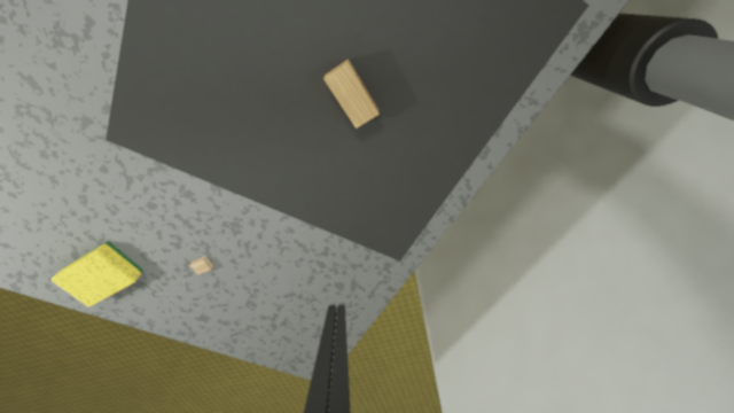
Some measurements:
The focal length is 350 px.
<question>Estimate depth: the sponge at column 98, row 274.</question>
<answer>~20.1 inches.</answer>
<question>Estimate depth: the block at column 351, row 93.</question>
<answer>~15.3 inches.</answer>
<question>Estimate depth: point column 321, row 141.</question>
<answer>~17.3 inches.</answer>
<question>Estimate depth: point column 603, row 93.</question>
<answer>~30.0 inches.</answer>
